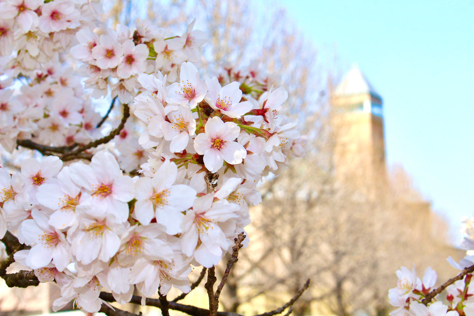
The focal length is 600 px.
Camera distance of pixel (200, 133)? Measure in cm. Approximately 37.9 centimetres.
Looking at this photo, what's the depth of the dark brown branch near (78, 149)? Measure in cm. Approximately 58.7 centimetres.
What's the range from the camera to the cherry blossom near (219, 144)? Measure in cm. Approximately 38.1 centimetres.
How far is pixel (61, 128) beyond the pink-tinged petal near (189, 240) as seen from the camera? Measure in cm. Approximately 27.2 centimetres.
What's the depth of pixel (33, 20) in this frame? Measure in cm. Approximately 51.6 centimetres.
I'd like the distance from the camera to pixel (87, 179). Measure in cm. Approximately 36.2 centimetres.
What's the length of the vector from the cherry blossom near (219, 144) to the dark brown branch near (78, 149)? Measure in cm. Approximately 25.2 centimetres.
